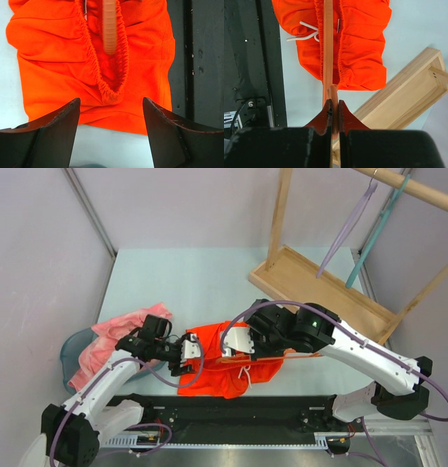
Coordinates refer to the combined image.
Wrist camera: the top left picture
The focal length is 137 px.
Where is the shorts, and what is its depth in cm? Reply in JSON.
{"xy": [49, 70], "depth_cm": 24.4}
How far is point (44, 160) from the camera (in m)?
0.075
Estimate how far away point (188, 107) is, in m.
0.237
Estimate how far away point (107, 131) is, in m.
0.248
